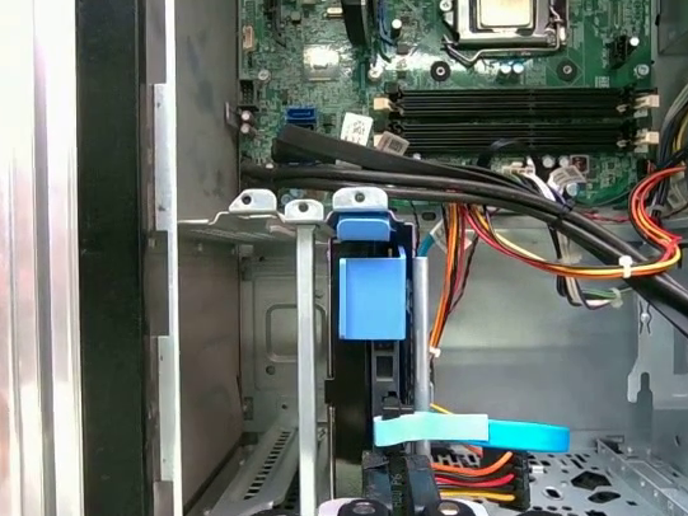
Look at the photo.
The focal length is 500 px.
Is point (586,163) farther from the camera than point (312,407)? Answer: yes
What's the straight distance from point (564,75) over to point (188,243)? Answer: 23.3 centimeters
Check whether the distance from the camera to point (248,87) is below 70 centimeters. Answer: yes
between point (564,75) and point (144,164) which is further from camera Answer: point (564,75)
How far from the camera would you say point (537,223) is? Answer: 30.8 centimeters
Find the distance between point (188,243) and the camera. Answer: 23.2 centimeters
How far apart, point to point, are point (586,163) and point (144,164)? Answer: 24.4 centimeters
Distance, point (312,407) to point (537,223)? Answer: 20.7 centimeters
